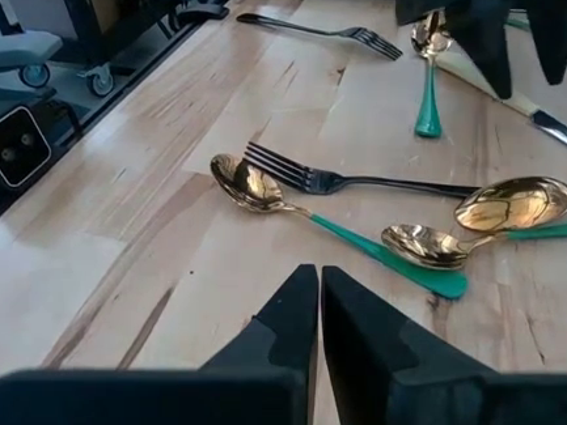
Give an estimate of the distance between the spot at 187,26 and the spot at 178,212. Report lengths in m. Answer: 0.318
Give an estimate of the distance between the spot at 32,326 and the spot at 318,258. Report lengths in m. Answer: 0.158
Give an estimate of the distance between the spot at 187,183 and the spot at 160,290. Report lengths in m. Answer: 0.090
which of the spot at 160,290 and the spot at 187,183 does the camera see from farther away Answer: spot at 187,183
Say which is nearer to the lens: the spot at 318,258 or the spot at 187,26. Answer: spot at 318,258
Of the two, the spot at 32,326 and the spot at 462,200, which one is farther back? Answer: spot at 462,200
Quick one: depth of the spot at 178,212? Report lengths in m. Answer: 0.279
